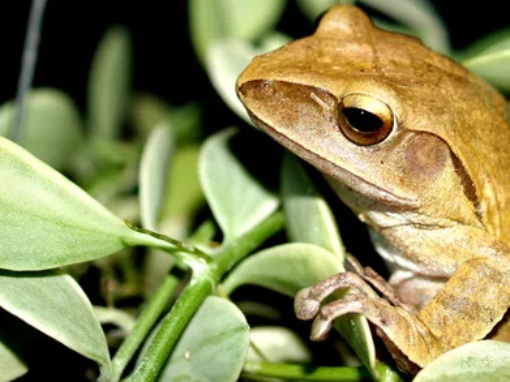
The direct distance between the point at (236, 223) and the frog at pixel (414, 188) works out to 2.2 cm.
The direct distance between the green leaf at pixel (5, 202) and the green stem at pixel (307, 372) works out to 3.5 cm.
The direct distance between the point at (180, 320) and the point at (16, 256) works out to 1.8 cm.
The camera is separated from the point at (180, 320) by 12.7 cm.
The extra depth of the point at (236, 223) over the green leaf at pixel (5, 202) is 2.0 cm.
